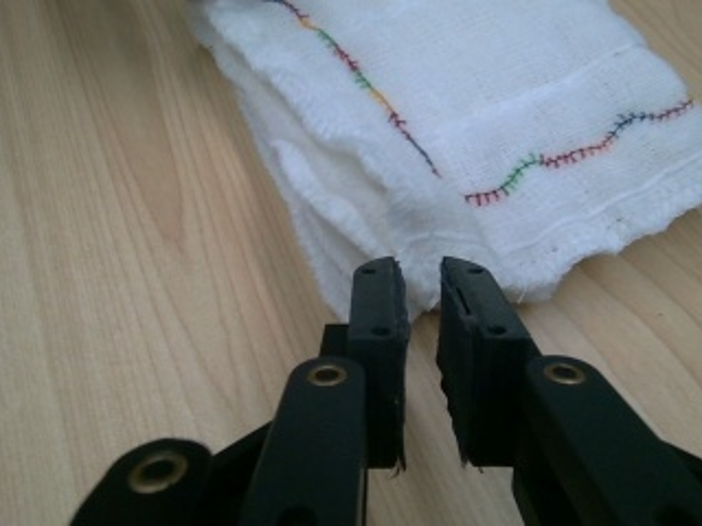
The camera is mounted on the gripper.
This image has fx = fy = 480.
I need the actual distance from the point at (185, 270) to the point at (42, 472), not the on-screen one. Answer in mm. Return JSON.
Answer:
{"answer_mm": 58}
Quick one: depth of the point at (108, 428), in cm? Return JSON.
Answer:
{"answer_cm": 11.9}
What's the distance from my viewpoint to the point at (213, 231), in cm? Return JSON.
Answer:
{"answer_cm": 14.5}
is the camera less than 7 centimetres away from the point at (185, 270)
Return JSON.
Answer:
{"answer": false}
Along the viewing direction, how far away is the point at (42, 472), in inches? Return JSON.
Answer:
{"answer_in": 4.5}
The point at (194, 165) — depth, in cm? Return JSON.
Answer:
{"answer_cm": 15.7}
